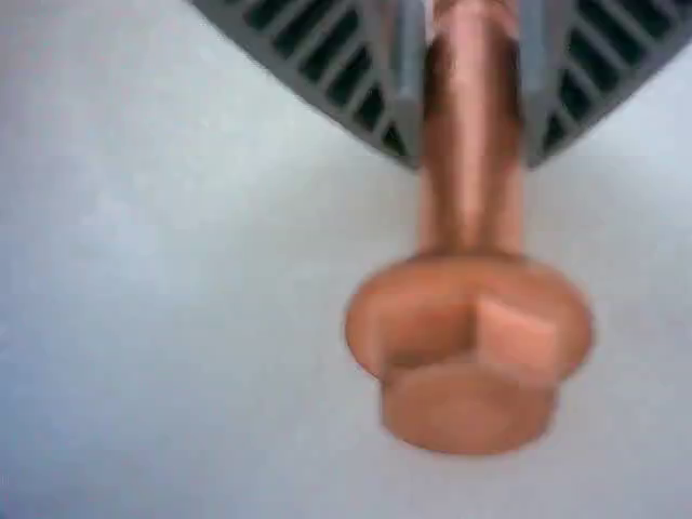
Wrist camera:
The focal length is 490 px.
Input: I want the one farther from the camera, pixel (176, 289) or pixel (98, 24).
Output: pixel (176, 289)
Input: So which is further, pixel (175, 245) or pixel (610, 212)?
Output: pixel (175, 245)
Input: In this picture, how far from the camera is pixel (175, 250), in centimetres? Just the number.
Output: 14.8
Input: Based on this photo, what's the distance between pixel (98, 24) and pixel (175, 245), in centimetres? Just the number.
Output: 6.1
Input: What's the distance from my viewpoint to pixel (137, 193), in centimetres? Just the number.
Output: 13.9
